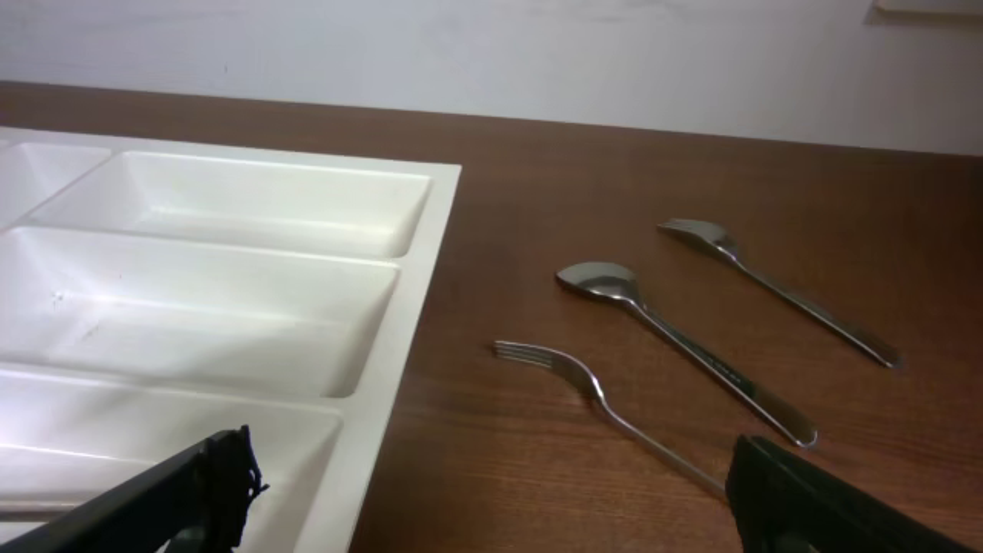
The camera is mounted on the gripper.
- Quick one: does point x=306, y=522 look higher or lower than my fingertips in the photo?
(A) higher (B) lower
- (B)
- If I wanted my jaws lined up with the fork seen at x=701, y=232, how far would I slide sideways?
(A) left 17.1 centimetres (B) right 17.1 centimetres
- (B)
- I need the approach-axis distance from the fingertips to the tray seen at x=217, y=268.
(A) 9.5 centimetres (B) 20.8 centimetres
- (B)
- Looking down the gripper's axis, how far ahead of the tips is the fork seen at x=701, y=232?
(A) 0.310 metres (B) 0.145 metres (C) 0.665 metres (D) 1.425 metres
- (A)
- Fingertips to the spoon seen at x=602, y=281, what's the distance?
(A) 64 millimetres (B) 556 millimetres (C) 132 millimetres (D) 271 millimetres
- (D)
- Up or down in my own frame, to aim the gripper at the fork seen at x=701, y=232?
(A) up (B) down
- (B)
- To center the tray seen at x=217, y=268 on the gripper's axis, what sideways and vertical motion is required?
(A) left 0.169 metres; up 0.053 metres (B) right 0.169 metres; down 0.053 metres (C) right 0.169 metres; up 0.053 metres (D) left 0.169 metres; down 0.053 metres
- (D)
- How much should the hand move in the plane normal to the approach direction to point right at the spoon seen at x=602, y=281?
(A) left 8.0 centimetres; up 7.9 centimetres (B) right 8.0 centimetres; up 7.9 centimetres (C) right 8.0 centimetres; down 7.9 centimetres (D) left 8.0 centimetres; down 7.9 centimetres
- (C)
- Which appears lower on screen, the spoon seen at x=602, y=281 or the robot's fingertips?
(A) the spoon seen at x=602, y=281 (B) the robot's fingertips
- (B)
